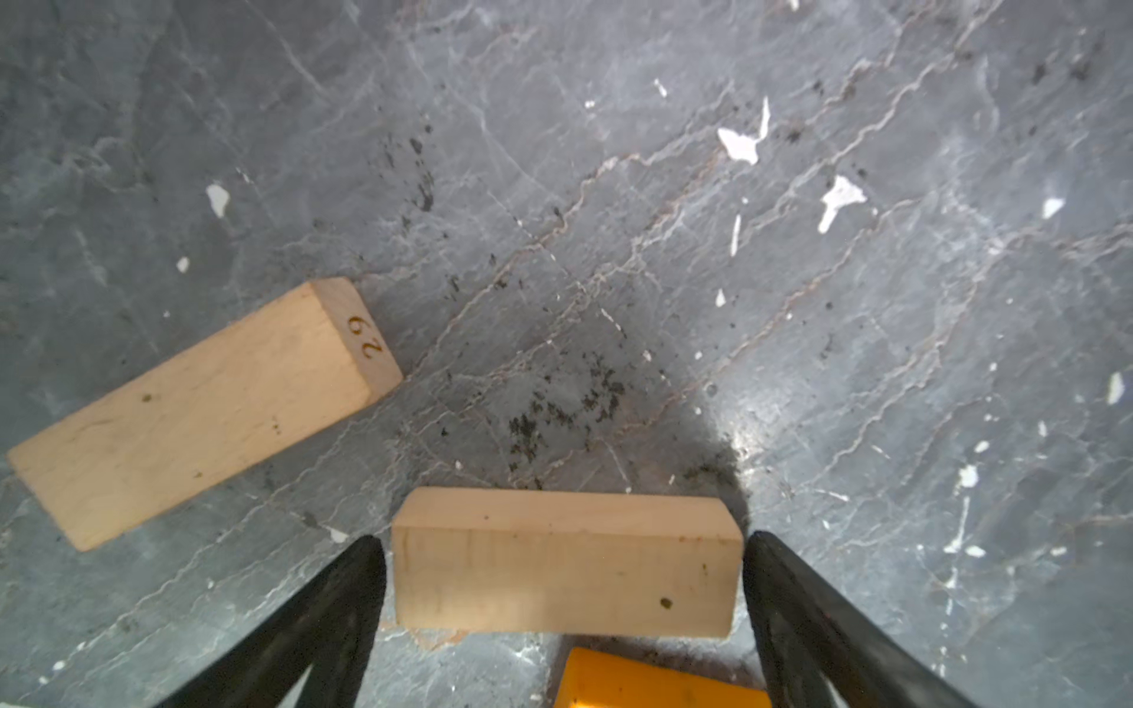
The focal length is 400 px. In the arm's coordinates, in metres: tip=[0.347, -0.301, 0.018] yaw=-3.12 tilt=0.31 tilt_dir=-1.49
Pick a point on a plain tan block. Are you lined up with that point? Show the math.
Plain tan block: pixel (564, 561)
Going straight down, the gripper lands at: (561, 565)
Offset right in the picture ≈ 0.001 m
Offset up in the picture ≈ 0.006 m
Picture right, in the arm's axes = (cos(yaw), sin(yaw)) = (cos(-3.12), sin(-3.12)) = (-1.000, -0.022)
Picture up, in the arm's axes = (-sin(yaw), cos(yaw)) = (0.022, -1.000)
Move = offset right * picture right + offset up * picture up = 0.001 * (-1.000, -0.022) + 0.006 * (0.022, -1.000) = (-0.001, -0.006) m
Goal = tip + move = (0.347, -0.301) + (-0.001, -0.006) = (0.346, -0.307) m
Distance to move = sqrt((-0.001)^2 + (-0.006)^2) = 0.006 m
Lined up (within 0.02 m)? 0.006 < 0.02, so yes
